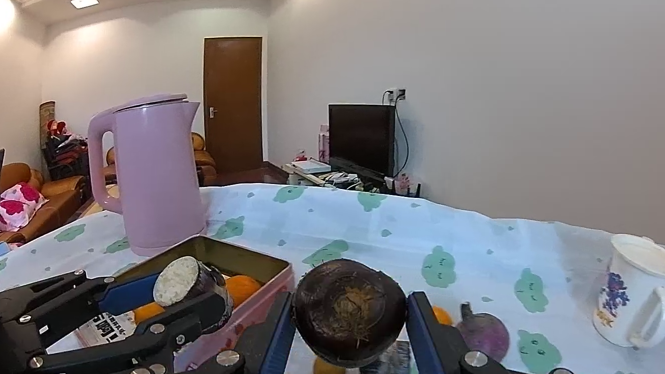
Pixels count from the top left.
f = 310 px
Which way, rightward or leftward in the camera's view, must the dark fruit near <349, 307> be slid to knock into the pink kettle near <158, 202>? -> Leftward
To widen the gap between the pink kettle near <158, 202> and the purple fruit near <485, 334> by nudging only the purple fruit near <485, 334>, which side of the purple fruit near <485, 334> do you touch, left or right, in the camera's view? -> Left
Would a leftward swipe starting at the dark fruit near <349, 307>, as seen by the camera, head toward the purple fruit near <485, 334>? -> No
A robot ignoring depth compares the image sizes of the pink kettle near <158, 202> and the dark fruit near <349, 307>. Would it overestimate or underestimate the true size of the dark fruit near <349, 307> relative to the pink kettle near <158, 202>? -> Overestimate
